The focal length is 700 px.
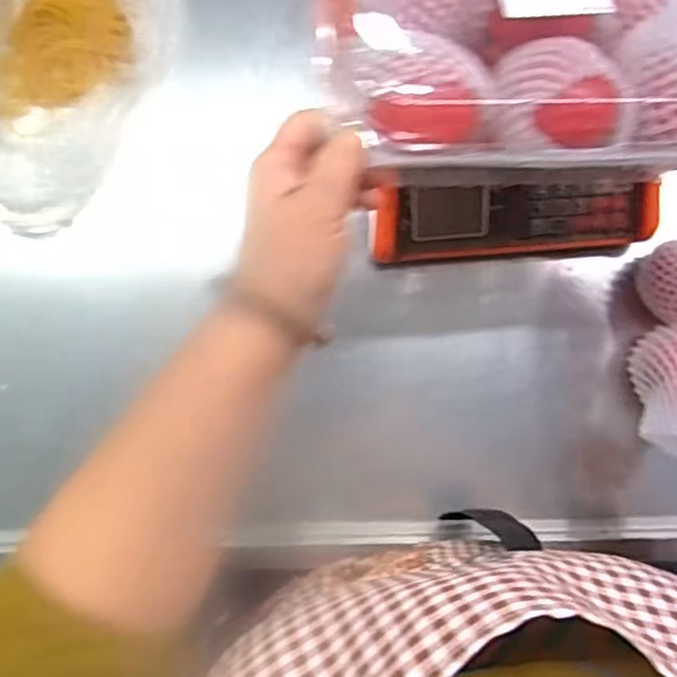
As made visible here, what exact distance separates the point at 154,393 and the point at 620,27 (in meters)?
0.336

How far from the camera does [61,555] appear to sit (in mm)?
338

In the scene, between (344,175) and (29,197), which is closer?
(344,175)

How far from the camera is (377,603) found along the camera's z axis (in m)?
0.271

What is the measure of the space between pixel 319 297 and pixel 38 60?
1.231 ft

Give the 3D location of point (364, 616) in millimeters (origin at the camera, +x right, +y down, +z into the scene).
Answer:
(10, 101, 268)

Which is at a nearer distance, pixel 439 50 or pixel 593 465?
pixel 439 50

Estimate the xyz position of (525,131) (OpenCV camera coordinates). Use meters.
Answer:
(0.099, -0.111, 0.356)

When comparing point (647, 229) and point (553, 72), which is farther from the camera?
point (647, 229)

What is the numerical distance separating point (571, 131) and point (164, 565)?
319 millimetres

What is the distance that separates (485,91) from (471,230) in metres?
0.190

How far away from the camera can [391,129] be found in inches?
14.24

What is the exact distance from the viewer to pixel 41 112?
0.565m

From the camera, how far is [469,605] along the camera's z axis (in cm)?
23.7

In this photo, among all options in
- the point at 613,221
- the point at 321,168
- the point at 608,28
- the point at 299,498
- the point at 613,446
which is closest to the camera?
the point at 321,168

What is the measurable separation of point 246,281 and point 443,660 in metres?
0.190

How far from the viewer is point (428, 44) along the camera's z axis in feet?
1.212

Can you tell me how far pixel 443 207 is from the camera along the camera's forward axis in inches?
20.69

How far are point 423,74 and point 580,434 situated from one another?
44.1cm

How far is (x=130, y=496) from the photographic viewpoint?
34.9 centimetres

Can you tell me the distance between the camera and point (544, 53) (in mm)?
363

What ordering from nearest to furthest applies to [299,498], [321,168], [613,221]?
[321,168], [613,221], [299,498]

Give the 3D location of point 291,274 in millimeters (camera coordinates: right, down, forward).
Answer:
(-22, -32, 342)
